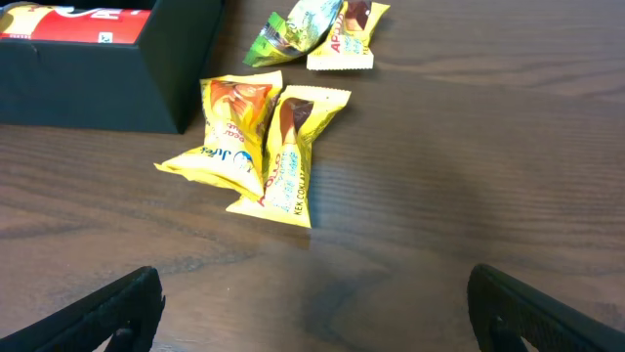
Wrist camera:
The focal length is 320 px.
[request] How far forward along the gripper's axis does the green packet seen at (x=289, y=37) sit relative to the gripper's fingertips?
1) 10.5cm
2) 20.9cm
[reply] 2
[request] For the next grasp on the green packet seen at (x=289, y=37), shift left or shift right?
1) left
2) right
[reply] 1
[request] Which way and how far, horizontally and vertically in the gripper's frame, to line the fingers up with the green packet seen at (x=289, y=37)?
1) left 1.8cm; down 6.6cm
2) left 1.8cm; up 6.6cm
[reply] 2
